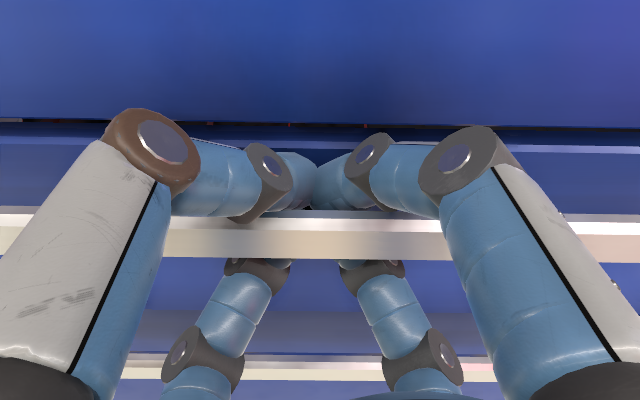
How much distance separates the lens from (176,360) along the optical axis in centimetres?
14.2

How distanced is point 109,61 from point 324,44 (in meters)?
0.075

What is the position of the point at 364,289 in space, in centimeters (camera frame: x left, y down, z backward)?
(-1.7, 3.5, -15.8)

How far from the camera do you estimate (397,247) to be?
0.488 ft

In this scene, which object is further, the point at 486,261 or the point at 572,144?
the point at 572,144

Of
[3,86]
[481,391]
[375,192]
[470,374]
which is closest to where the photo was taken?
[375,192]

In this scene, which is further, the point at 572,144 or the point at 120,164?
the point at 572,144

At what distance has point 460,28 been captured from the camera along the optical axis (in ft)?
0.438

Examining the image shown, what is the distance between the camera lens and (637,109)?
0.507 ft

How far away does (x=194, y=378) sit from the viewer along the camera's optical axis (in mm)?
133

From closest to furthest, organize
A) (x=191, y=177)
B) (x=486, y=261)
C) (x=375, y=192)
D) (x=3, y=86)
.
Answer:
(x=486, y=261)
(x=191, y=177)
(x=375, y=192)
(x=3, y=86)

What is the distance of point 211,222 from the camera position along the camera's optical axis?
142 mm

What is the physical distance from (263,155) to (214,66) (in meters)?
0.040

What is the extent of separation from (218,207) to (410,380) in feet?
0.284

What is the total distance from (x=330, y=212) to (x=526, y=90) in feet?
0.279

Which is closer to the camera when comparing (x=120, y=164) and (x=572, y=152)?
(x=120, y=164)

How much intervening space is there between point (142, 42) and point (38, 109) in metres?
0.054

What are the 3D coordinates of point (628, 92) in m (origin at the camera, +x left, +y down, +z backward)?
(-0.114, -0.040, -0.150)

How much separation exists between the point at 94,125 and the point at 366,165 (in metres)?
0.113

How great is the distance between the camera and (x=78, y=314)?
5.7 centimetres

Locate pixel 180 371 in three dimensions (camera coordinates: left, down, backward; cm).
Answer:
(4.7, 5.7, -13.6)

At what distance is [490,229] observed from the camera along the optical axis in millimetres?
75

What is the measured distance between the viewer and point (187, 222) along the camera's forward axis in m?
0.142
